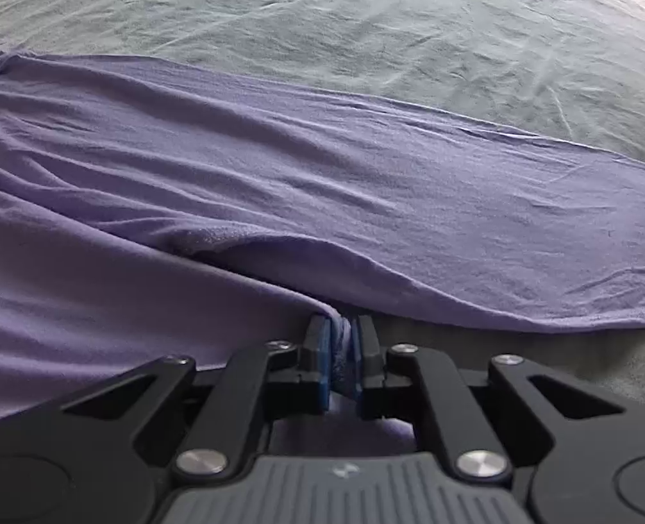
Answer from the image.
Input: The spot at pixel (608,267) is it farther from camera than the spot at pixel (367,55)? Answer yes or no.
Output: no
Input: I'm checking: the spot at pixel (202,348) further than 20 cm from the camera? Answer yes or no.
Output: no
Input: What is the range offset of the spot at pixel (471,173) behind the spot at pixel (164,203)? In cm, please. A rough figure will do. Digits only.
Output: 3
